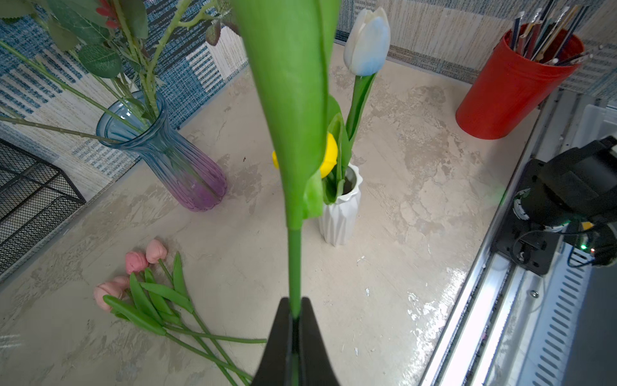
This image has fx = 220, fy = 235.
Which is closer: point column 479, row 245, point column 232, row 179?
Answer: point column 479, row 245
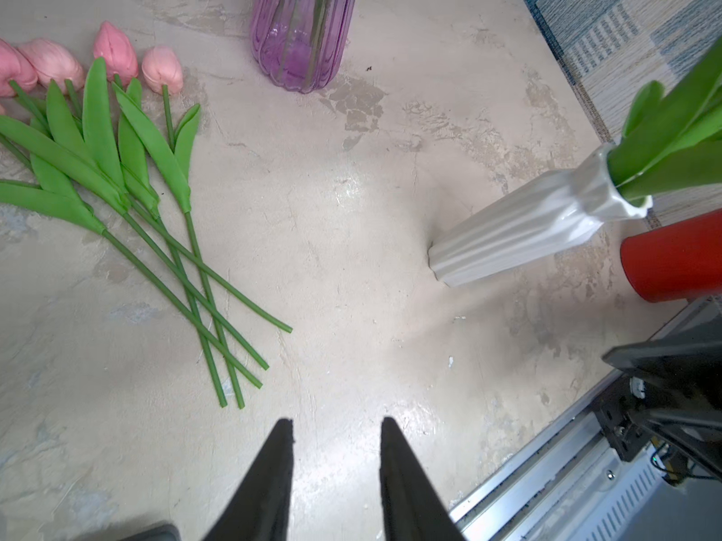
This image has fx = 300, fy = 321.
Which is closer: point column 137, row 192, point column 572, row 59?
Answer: point column 137, row 192
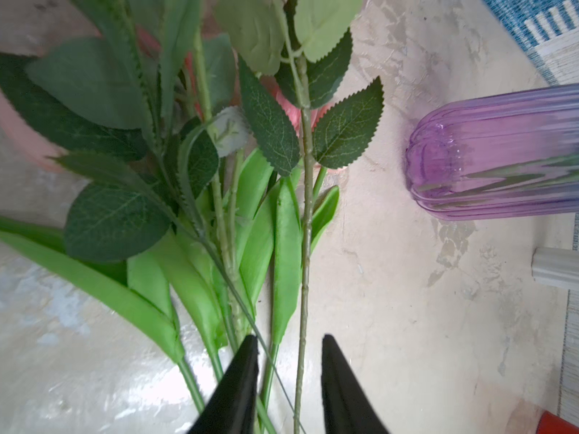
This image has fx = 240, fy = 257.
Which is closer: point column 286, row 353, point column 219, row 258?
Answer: point column 219, row 258
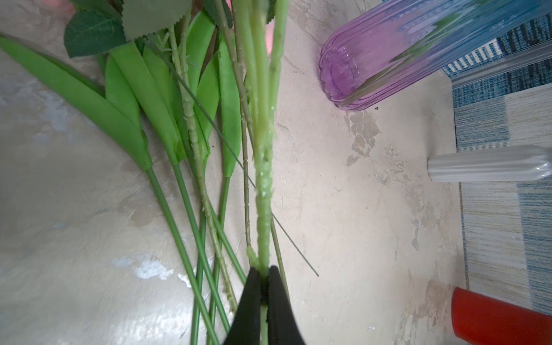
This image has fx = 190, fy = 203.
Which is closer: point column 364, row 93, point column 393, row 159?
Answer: point column 364, row 93
